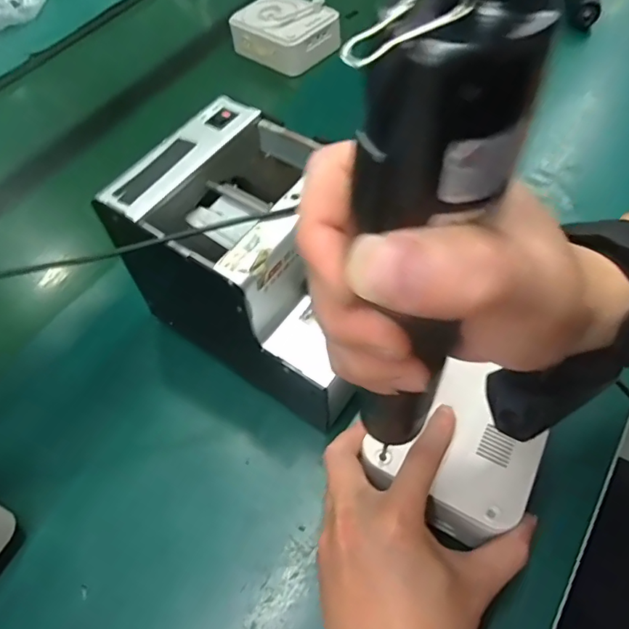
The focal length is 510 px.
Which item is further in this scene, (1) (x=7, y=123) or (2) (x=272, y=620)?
(1) (x=7, y=123)

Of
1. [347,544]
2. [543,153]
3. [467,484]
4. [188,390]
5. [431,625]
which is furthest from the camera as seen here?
[543,153]

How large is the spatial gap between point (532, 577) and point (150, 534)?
243 millimetres

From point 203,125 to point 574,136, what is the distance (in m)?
0.397

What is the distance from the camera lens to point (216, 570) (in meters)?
0.331

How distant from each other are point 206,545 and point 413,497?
15.5 cm

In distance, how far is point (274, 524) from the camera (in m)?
0.346

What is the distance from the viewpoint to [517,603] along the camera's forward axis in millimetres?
291

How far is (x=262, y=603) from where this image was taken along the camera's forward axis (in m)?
0.322

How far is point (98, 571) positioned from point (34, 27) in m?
0.837

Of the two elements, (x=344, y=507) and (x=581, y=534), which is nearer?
(x=344, y=507)

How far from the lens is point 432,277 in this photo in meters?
0.119

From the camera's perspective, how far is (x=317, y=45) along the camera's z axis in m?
0.635

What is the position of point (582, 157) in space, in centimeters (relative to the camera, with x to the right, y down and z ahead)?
(27.3, -15.9, 51.8)

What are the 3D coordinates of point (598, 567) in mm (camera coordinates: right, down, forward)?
(243, 217, 436)

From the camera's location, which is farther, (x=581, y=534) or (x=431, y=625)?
(x=581, y=534)

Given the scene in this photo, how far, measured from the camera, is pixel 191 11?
1.062m

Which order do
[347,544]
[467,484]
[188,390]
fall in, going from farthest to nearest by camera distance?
[188,390]
[467,484]
[347,544]

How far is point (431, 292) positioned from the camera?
0.119m

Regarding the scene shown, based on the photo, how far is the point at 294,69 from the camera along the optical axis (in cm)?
65.0

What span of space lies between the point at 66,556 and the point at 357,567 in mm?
209

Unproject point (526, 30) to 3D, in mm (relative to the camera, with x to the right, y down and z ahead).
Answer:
(40, -54, 96)

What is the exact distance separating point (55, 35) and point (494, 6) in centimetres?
91.0
